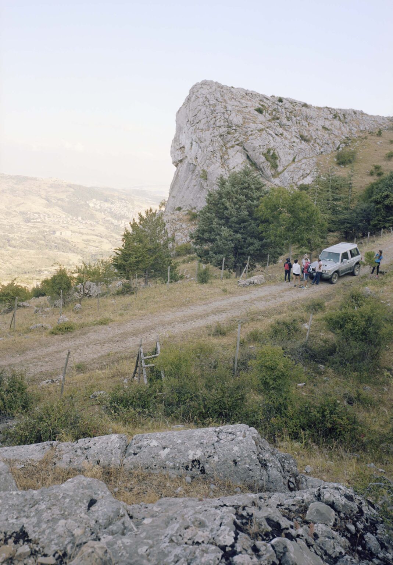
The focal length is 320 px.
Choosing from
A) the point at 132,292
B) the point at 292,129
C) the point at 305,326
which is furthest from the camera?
the point at 292,129

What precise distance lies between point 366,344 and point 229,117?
62.0 metres

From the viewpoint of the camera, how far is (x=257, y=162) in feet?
191

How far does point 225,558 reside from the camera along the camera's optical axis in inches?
112

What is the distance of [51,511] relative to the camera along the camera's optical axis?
3.28m

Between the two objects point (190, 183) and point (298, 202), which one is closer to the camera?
point (298, 202)

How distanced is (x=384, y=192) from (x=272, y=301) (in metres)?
24.2

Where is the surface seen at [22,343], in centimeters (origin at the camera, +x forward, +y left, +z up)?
(1464, 785, -275)

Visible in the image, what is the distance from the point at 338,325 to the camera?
1128cm

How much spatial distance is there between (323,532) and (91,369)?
9878 mm

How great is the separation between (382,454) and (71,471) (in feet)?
19.4

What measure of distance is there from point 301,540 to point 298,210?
20584mm

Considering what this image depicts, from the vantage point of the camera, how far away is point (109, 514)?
3387mm

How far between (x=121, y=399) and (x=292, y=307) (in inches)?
399

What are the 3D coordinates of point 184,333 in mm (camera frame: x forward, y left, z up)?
(14117, 512, -2217)

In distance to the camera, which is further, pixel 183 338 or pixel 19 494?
pixel 183 338

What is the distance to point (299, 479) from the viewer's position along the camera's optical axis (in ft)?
16.0

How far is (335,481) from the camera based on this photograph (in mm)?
5062

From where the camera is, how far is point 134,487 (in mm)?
4504

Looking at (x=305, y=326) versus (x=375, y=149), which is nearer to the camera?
(x=305, y=326)

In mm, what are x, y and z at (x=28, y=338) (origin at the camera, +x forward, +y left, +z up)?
(15414, 8004, -2647)

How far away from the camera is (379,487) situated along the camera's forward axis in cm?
439

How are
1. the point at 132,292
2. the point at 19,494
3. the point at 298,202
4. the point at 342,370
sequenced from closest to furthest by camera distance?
the point at 19,494, the point at 342,370, the point at 298,202, the point at 132,292
